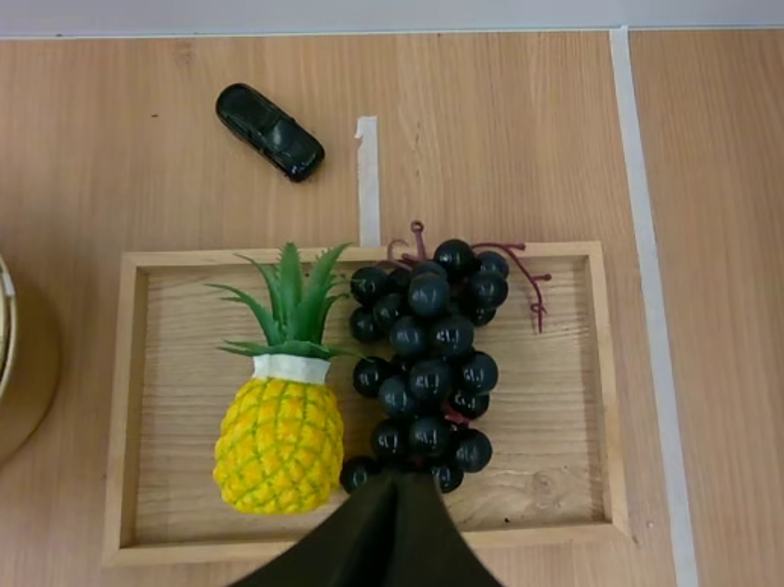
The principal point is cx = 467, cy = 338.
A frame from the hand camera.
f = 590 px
position of the pineapple wrt camera, x right, y up, z backward, units millimeters? (-83, -47, -259)
How is the small black toy car positioned relative to the camera? Give its x, y, z in millimeters, where the axes are x right, y up, z backward. (-129, 132, -335)
